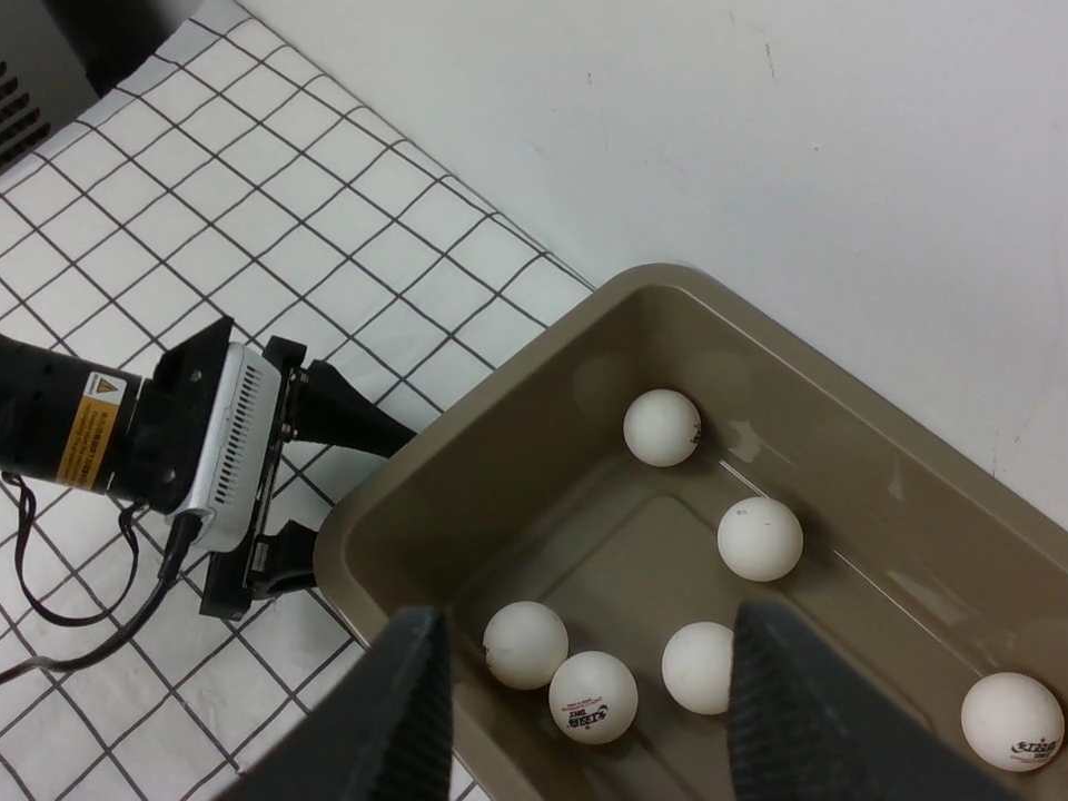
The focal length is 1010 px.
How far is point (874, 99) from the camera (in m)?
0.321
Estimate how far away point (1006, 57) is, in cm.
27.2
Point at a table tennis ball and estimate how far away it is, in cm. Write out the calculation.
Position in the image: (524, 635)
Edge pixels: (498, 680), (550, 609)
Apparent size = sqrt((550 - 498)^2 + (680 - 609)^2) = 88 px
Physical size ≈ 3.9 cm
Depth = focal length * physical size / apparent size = 1010 * 3.9 / 88 = 44.8 cm
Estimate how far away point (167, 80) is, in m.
0.748
